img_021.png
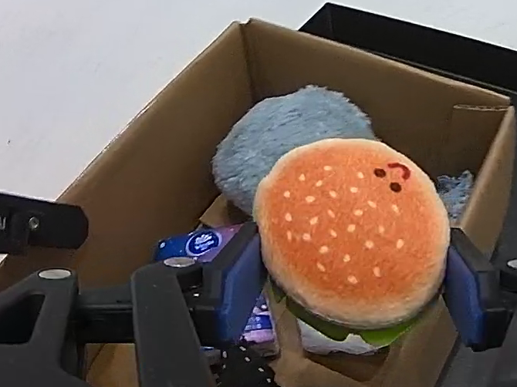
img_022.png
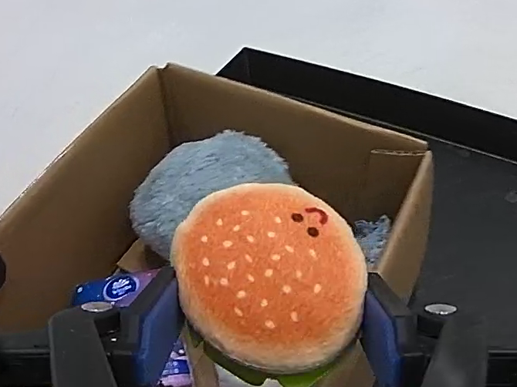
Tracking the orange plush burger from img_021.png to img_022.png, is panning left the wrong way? no
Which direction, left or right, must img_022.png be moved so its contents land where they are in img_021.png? right
